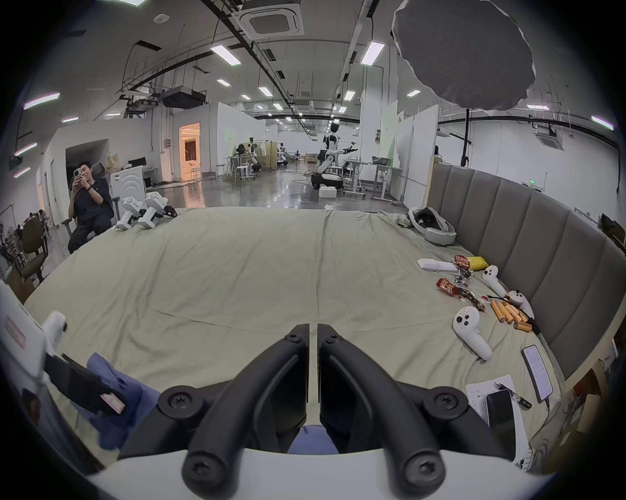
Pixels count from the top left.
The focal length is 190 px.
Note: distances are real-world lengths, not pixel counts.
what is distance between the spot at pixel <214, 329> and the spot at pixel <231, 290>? That's roughly 11.4 cm.
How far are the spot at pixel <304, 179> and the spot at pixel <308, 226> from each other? My estimate is 472.2 cm.
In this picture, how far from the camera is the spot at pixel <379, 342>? 29.8 cm or so.
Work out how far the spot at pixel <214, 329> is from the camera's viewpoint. The camera is 29.6 cm from the spot at pixel <214, 329>.
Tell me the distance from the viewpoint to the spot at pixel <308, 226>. I'd estimate 77.2 cm.
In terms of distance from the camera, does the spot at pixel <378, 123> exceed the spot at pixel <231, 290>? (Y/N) Y
